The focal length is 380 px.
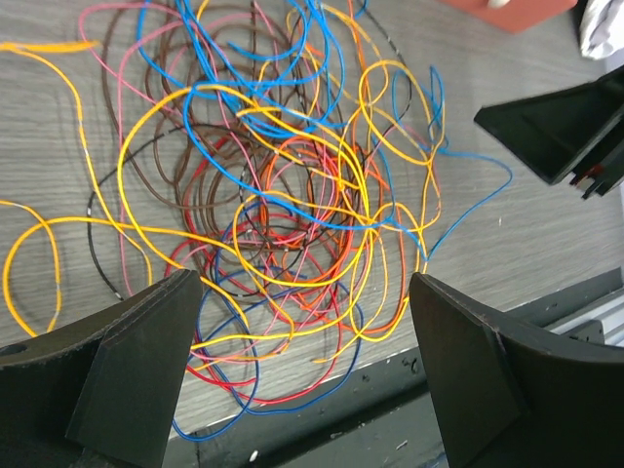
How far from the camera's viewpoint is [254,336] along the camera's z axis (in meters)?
0.235

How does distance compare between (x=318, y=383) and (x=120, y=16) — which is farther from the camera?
(x=318, y=383)

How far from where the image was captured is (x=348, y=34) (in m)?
0.308

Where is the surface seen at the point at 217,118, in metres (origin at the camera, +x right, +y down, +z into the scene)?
(-0.060, -0.074, 0.241)

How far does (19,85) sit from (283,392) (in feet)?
0.752

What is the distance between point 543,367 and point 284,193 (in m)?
0.216

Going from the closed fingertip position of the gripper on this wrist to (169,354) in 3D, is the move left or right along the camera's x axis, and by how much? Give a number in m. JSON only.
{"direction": "left", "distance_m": 0.041}

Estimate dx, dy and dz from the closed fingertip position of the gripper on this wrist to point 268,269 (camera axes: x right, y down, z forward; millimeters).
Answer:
(-25, 3, 98)

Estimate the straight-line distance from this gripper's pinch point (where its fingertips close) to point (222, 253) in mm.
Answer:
104

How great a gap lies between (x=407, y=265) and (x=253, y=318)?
0.477ft

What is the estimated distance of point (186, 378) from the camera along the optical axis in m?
0.221

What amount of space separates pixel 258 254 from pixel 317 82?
0.134 metres

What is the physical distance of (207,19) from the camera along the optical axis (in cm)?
24.2

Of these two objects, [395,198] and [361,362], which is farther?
[395,198]

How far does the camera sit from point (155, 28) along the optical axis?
0.225 meters

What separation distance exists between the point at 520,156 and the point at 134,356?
27.0 cm

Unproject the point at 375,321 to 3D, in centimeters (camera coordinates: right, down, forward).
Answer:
(5.0, 6.8, 30.4)

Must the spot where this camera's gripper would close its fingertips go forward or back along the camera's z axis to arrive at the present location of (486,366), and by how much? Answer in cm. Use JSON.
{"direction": "back", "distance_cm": 6.3}

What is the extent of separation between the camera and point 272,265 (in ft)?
0.828

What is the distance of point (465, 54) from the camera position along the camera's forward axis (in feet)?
1.298

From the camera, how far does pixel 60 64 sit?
0.198 meters

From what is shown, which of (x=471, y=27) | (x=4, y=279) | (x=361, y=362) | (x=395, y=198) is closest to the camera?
(x=4, y=279)

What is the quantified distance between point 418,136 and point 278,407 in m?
0.254

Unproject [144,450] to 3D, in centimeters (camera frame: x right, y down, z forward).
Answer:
(-4.4, 5.7, 10.0)

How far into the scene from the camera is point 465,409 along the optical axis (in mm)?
97

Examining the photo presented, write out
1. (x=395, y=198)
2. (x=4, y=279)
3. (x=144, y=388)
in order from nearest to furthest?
1. (x=144, y=388)
2. (x=4, y=279)
3. (x=395, y=198)

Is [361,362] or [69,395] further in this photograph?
[361,362]
